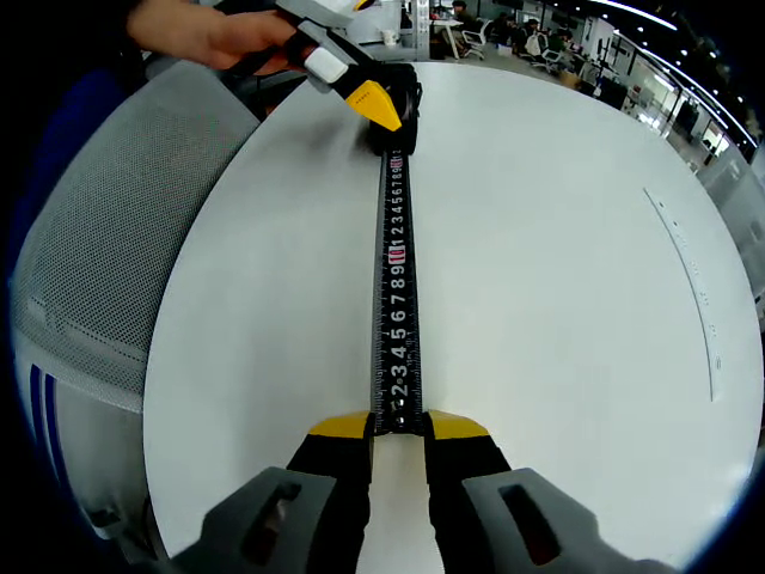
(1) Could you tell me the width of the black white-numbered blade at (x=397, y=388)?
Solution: That'd be about 0.023 m.
